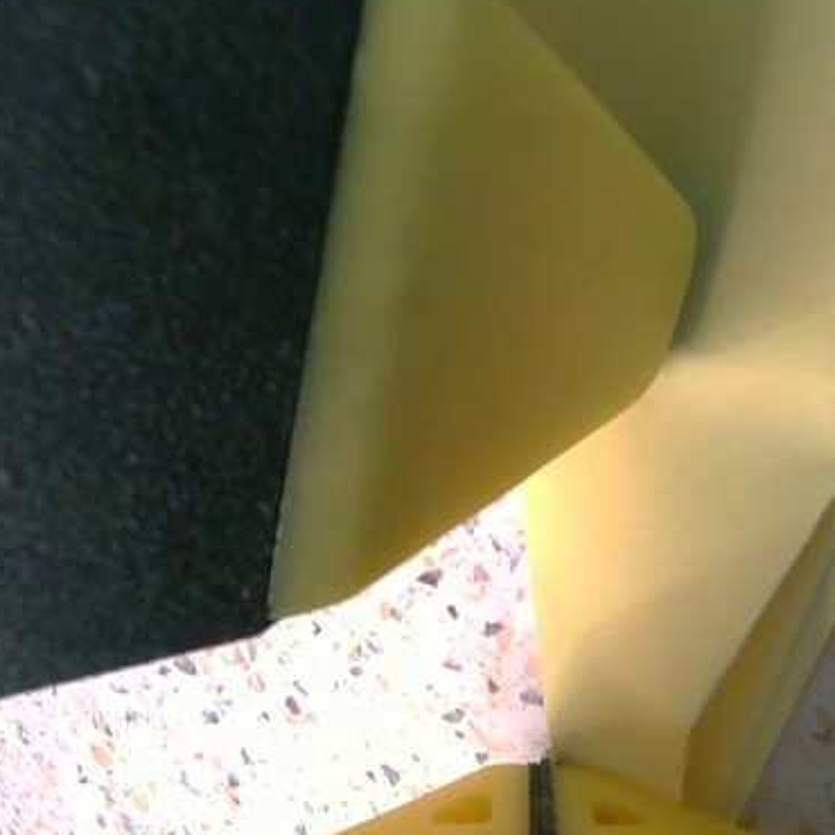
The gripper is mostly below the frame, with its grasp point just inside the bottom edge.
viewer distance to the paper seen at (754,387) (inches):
3
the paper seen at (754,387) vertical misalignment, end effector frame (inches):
up 2
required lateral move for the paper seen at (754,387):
right
